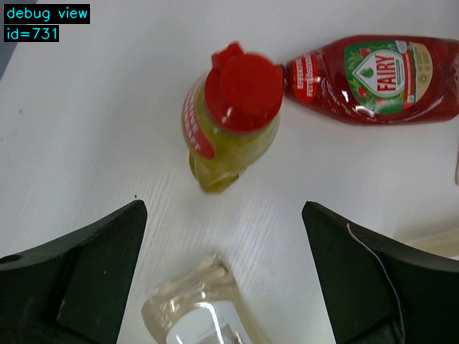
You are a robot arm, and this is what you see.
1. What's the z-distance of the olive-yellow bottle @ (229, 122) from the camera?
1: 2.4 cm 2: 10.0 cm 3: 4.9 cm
2
